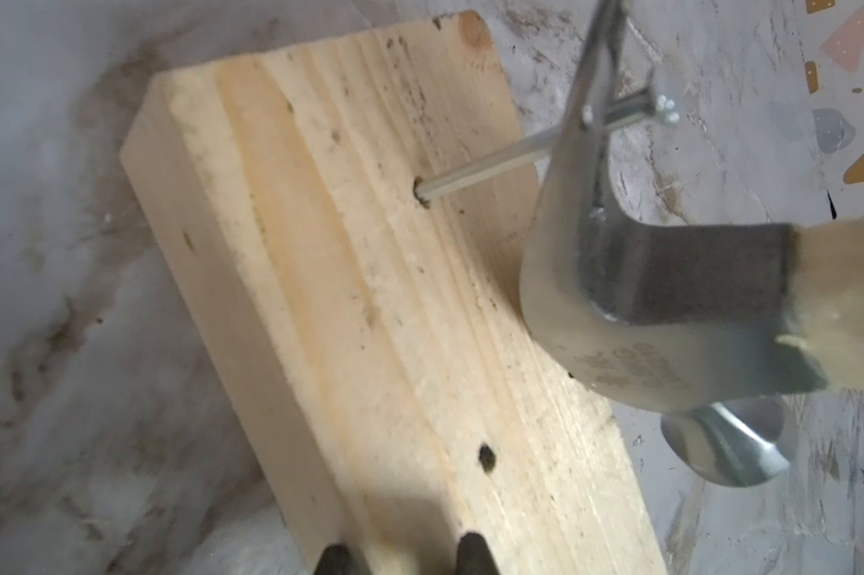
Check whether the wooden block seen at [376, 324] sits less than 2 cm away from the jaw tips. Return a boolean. False
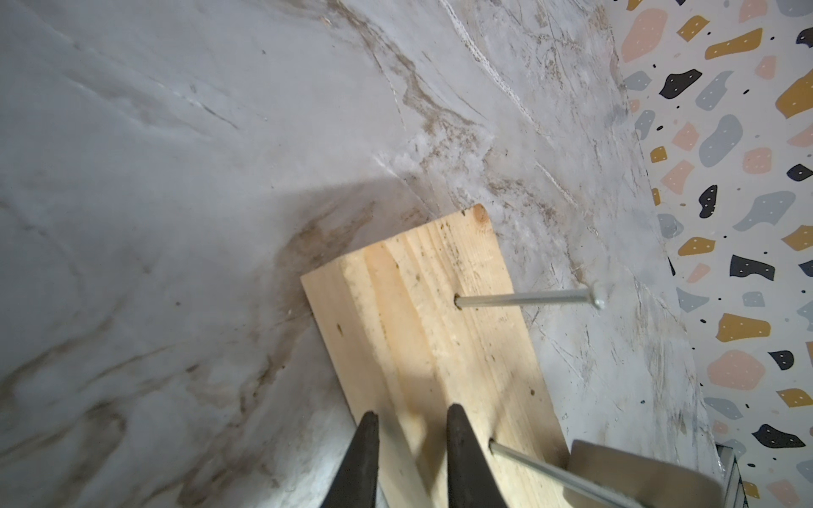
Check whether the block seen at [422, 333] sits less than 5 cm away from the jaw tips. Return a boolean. True
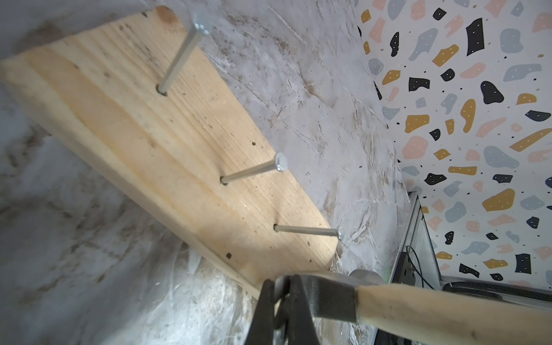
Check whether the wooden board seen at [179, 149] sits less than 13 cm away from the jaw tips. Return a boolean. True
